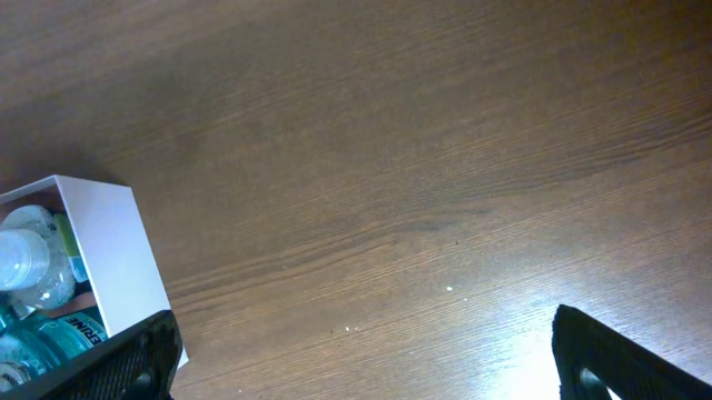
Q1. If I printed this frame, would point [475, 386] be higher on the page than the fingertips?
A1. No.

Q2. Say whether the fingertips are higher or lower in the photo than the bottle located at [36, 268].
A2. In the photo, the fingertips appear lower than the bottle located at [36, 268].

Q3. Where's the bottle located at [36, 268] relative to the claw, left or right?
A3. From what I can see, left.

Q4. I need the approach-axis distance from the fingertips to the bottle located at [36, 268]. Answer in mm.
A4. Approximately 138mm.

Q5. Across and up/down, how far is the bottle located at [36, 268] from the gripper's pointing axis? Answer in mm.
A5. It's 227mm left and 80mm down in the gripper's frame.

